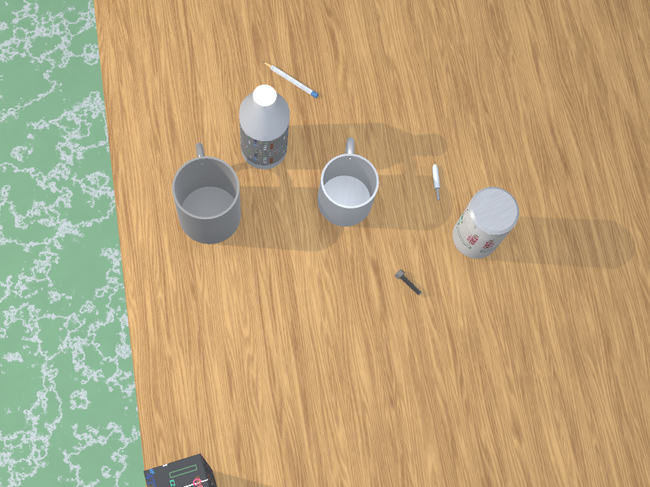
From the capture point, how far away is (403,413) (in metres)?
1.293

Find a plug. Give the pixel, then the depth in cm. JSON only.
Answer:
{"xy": [436, 180], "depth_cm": 138.4}

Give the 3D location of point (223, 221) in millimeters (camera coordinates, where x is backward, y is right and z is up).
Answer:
(-1268, -134, 28)

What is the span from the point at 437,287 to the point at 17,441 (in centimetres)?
117.1

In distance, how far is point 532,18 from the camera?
1.481 metres

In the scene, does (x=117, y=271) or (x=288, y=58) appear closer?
(x=288, y=58)

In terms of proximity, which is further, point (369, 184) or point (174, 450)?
point (369, 184)

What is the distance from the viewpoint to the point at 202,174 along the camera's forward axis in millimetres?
1314

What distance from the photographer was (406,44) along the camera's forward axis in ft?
4.768

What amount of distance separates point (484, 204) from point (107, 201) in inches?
48.71

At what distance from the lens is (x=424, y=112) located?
1423mm

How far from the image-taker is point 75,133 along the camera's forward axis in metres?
2.308

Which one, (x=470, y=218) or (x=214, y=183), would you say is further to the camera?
(x=214, y=183)

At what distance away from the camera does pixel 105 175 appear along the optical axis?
228.2 centimetres

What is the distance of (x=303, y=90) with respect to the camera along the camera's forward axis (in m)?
1.420

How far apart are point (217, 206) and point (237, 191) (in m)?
0.112

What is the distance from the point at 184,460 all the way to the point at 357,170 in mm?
524

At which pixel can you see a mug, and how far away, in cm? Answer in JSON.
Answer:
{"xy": [347, 187], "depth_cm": 137.6}

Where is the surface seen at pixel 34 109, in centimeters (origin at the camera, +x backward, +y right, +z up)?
(-231.9, -69.7, 32.3)
